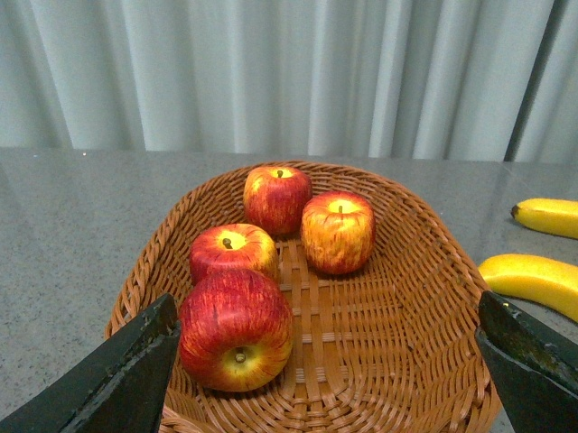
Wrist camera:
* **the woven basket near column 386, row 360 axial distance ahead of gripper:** 93 mm
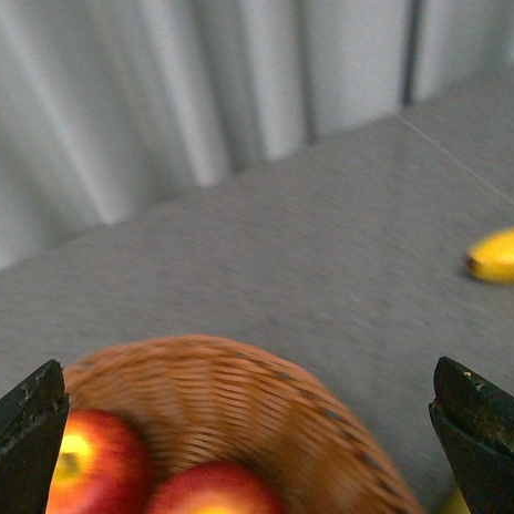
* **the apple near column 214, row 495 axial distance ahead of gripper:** 45 mm
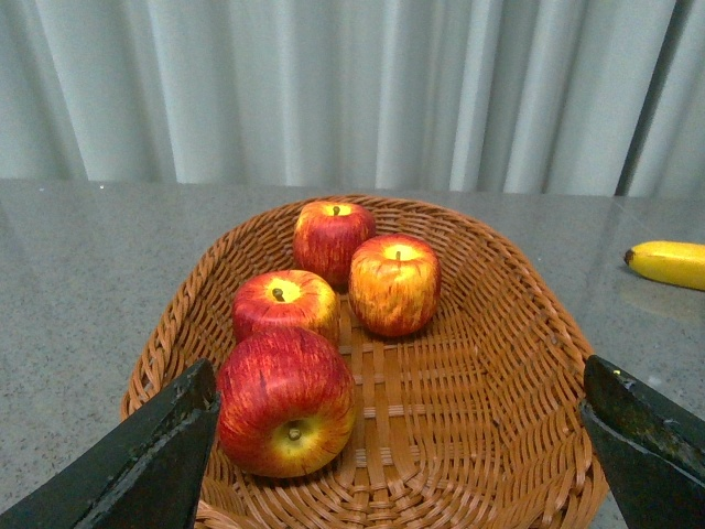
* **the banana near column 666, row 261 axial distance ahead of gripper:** 284 mm
